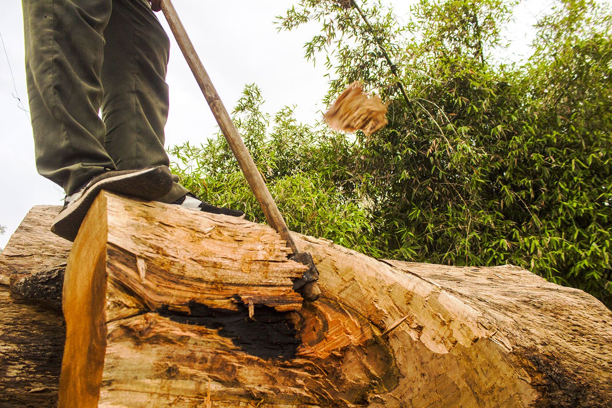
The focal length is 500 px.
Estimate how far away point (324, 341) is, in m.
1.002
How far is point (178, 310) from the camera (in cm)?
86.9
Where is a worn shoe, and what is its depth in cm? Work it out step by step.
Position in the image: (116, 184)
Edge pixels: (50, 226), (168, 168)
Span in the image = sqrt((168 - 50)**2 + (226 - 168)**2) = 131 px
True span ~ 24.0 cm
Depth = focal length * true span / span in the image = 500 * 24.0 / 131 = 91.6 cm
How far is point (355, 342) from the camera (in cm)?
101.9
